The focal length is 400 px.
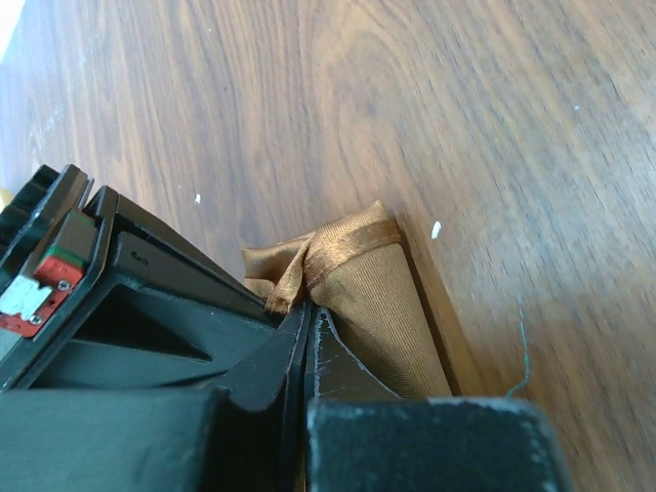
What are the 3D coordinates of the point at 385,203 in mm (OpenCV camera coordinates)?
(18, -16, 143)

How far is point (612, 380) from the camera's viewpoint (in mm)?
100

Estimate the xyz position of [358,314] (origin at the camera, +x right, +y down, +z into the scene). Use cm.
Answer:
(0.8, 2.1, 13.2)

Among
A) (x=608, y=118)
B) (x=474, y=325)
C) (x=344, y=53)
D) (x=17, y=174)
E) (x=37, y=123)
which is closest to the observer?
(x=608, y=118)

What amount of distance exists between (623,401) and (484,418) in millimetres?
92

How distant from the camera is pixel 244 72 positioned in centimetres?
19.6

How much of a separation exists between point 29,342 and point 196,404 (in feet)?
0.256

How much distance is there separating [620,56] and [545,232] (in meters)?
0.047

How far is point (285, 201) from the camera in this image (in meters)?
0.175

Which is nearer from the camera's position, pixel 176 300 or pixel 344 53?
pixel 176 300

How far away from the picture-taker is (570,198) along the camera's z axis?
0.107 meters

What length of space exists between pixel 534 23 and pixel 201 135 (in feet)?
0.548

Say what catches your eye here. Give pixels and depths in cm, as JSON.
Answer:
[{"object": "rust-brown napkin", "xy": [371, 292], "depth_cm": 12.9}]

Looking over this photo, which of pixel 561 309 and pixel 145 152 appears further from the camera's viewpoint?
pixel 145 152

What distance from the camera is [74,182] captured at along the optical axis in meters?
0.116

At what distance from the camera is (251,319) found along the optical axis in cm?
13.5

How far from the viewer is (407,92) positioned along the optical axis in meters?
0.139

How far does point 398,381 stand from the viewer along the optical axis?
128 mm
